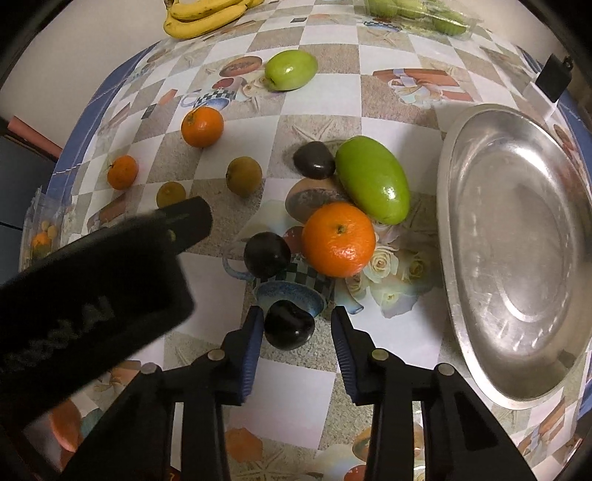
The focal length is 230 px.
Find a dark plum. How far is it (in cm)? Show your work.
Location: (289, 325)
Opposite edges: (266, 313), (308, 340)
Apparent size = √((308 - 266)² + (340 - 313)²) = 50 px
Actual size ≈ 2.7 cm
Distance from the camera = focal length × actual size / apparent size = 230 × 2.7 / 50 = 12.4 cm
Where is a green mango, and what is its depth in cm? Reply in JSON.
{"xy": [372, 180], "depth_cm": 11.2}
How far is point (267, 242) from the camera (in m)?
0.128
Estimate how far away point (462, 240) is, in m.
0.119
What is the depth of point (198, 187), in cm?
16.8
